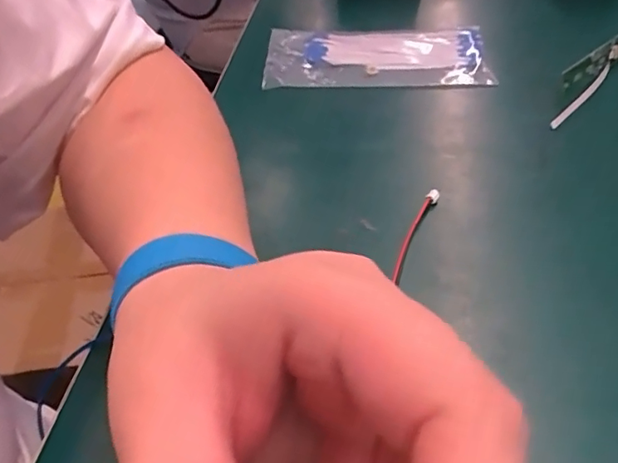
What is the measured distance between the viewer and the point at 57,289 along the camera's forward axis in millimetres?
773

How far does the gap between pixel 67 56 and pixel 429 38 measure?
267 mm

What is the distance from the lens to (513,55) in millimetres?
501

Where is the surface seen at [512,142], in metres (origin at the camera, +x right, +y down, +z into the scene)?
(0.122, -0.053, 0.326)

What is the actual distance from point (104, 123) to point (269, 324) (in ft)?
0.595

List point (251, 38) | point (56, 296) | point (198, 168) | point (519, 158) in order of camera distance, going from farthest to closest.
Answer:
point (56, 296)
point (251, 38)
point (519, 158)
point (198, 168)

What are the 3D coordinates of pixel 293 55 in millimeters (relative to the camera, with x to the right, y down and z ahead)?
(-12, -138, 427)

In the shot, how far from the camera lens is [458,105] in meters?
0.356

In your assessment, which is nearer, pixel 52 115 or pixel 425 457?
pixel 425 457

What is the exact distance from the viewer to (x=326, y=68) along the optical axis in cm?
40.5

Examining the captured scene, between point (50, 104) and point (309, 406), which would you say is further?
point (50, 104)

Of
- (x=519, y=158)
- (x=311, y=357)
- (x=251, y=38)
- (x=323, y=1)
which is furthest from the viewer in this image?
(x=251, y=38)

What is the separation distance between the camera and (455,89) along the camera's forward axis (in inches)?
14.64

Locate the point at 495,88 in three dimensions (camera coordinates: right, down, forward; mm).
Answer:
(123, -94, 360)

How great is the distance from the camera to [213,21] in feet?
2.775

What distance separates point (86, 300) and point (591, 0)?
68.8 centimetres

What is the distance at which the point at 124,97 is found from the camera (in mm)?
248

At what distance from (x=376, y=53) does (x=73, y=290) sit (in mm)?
566

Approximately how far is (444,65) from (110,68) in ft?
0.763

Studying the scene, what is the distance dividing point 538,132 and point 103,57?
0.797ft

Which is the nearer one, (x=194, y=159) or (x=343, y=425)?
(x=343, y=425)

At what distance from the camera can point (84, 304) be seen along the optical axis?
75.3cm

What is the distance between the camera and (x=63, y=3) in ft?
0.796
